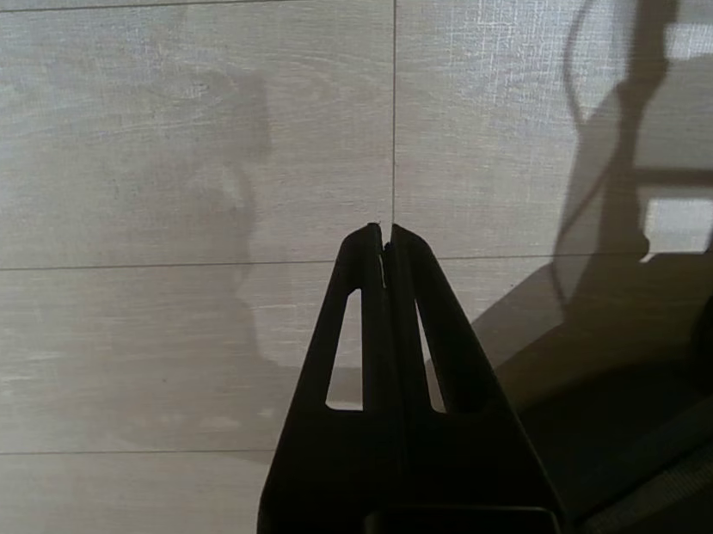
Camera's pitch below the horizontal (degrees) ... 66
